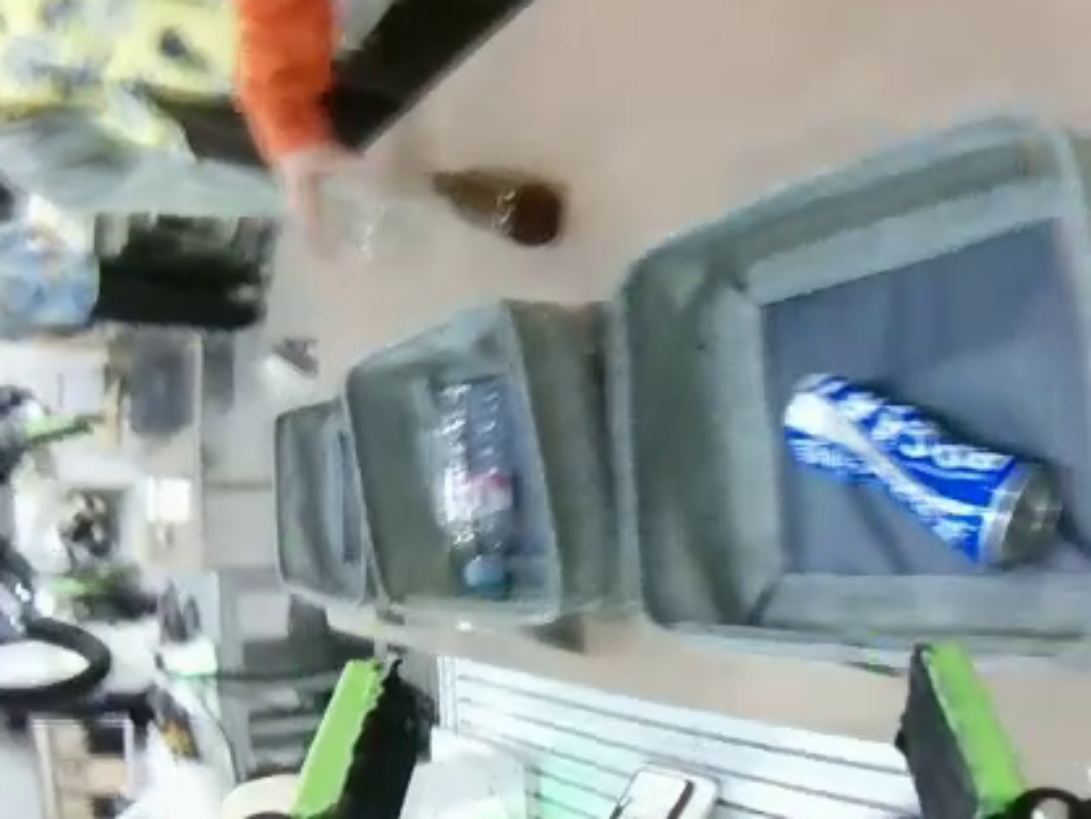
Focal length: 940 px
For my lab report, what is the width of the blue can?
42mm
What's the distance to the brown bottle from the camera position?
720mm
